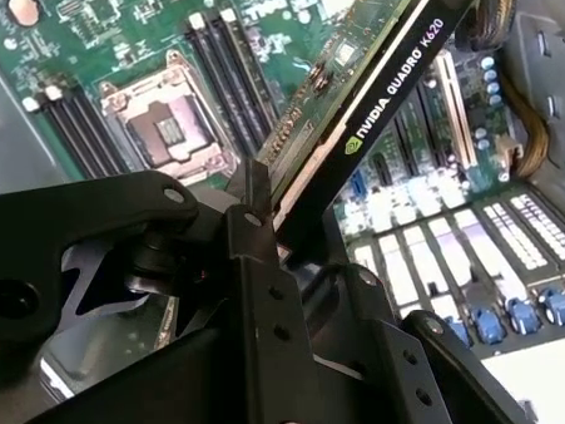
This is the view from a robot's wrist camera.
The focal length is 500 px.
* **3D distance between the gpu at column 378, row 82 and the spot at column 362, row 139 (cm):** 1.5
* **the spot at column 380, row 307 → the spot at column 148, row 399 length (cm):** 6.3
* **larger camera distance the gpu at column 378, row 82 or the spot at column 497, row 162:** spot at column 497, row 162
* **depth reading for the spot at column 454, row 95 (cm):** 34.3
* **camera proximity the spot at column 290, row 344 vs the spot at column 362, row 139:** spot at column 290, row 344
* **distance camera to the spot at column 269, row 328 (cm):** 8.0
